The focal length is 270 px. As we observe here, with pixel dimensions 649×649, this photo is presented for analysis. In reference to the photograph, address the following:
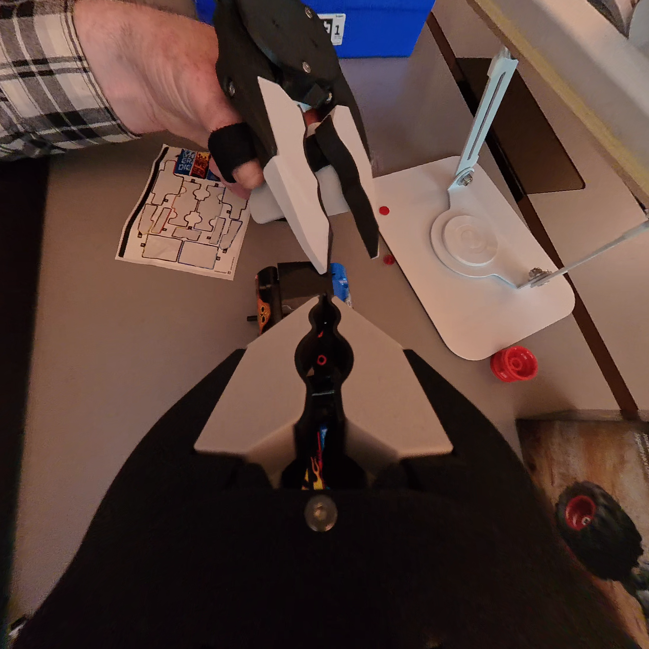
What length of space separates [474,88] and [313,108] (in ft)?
1.164

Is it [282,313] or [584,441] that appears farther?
[584,441]

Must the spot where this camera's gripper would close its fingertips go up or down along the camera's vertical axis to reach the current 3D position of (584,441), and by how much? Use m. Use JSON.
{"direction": "down", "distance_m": 0.096}

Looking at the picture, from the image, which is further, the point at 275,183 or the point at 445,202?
the point at 445,202

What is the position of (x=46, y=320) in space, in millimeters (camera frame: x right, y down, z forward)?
(-229, -3, 224)

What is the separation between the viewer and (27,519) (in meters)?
0.183

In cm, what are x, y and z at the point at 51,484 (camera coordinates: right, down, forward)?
(-19.2, 11.2, 19.1)

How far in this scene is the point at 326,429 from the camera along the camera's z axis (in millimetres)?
152

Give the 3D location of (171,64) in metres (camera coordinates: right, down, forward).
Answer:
(-0.091, -0.154, 0.162)

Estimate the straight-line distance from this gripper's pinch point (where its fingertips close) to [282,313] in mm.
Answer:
27

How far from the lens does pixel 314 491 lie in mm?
53

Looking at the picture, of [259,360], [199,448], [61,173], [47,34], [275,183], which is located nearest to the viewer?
[199,448]

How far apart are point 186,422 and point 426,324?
0.785 feet

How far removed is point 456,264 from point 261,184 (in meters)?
0.209

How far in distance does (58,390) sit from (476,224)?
0.412m

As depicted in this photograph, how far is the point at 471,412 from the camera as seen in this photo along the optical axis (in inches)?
2.89

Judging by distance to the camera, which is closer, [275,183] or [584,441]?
[275,183]

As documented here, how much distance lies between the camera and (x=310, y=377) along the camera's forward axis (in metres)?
0.156

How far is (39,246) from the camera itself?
24.2cm

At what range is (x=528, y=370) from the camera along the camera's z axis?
246 millimetres

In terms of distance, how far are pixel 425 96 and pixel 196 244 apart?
1.207ft

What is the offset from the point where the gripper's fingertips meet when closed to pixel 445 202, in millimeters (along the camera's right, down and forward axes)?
(138, -125, 160)

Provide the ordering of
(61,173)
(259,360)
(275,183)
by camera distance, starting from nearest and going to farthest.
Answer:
(259,360), (275,183), (61,173)

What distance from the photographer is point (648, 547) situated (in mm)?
152

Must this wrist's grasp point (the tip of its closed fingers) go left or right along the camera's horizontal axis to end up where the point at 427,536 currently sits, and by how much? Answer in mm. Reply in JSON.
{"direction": "right", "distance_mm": 17}

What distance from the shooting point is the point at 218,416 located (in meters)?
0.071

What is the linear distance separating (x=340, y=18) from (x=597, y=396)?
0.510m
